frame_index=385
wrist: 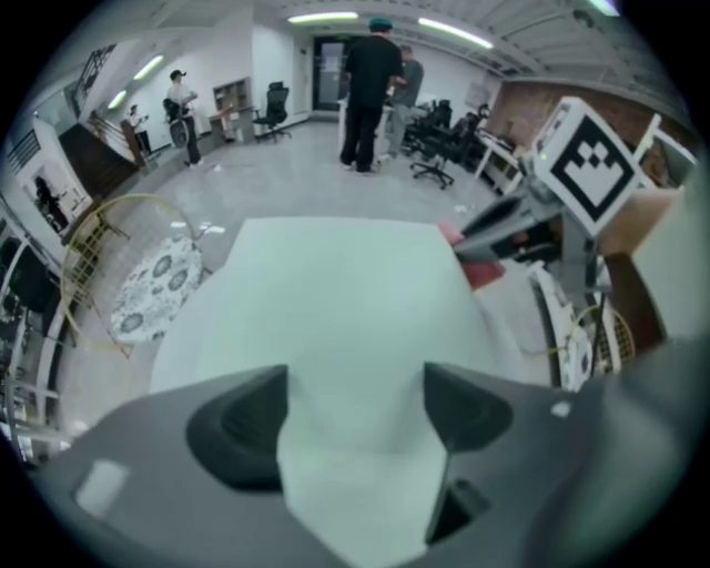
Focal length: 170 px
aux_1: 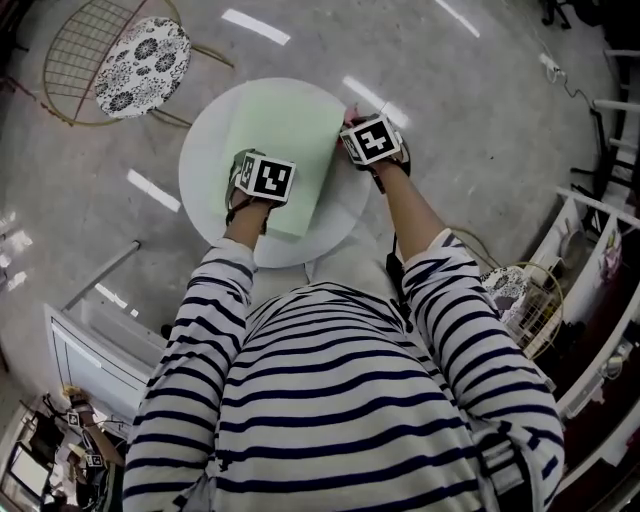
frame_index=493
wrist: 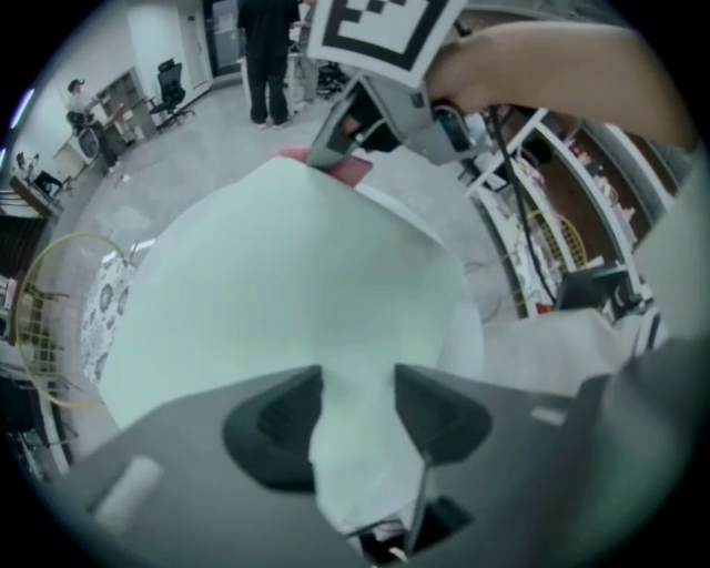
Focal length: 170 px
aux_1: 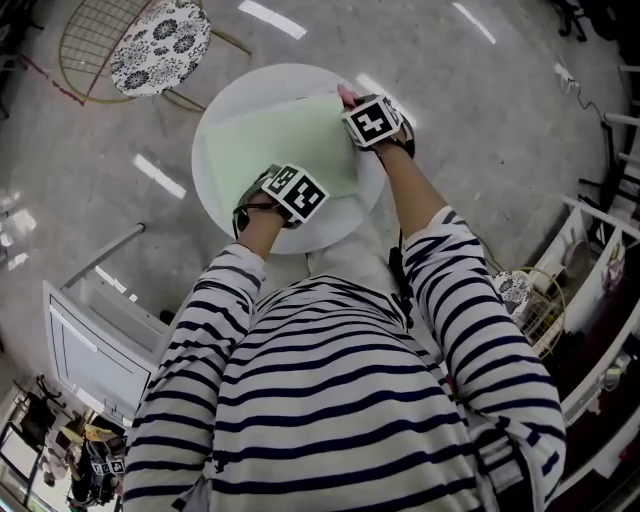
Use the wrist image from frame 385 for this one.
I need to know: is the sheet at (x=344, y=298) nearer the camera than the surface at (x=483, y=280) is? Yep
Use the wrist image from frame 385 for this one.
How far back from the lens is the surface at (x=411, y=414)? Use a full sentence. The range from the camera to the surface at (x=411, y=414) is 84 mm.
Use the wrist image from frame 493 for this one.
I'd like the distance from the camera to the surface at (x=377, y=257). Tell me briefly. The surface at (x=377, y=257) sits 125 mm from the camera.
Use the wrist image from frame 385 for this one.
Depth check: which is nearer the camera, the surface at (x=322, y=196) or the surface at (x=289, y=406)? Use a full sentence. Comparing the surface at (x=322, y=196) and the surface at (x=289, y=406), the smaller distance from the camera belongs to the surface at (x=289, y=406).
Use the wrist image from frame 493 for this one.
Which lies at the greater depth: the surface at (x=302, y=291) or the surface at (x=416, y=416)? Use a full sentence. Of the surface at (x=302, y=291) and the surface at (x=416, y=416), the more distant from the viewpoint is the surface at (x=302, y=291).
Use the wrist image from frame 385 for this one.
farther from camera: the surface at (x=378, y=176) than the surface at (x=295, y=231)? Yep
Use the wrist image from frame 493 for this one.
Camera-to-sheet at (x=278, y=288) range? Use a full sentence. The sheet at (x=278, y=288) has a depth from the camera of 107 mm.
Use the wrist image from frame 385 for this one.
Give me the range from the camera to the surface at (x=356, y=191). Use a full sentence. From where the picture was taken, the surface at (x=356, y=191) is about 1550 mm away.
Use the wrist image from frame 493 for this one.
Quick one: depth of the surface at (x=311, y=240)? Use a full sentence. From the lens, the surface at (x=311, y=240) is about 122 mm away.
